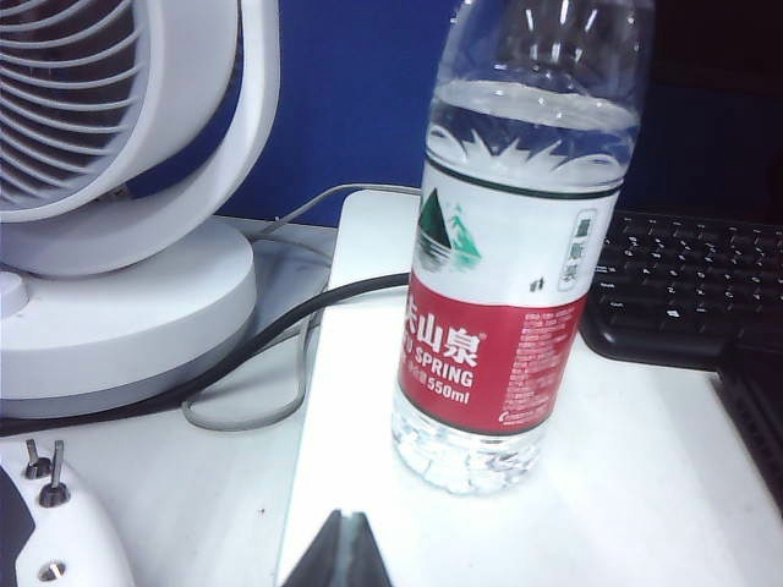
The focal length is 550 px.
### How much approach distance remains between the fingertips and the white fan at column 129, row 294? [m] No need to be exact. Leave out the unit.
0.17

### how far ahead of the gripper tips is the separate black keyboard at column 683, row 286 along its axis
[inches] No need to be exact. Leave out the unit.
9

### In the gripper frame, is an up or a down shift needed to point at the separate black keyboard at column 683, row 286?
down

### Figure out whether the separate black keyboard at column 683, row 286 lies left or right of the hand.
right

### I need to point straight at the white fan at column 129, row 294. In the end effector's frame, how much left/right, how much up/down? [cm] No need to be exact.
left: 12 and down: 5

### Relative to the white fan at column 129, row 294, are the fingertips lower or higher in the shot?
lower

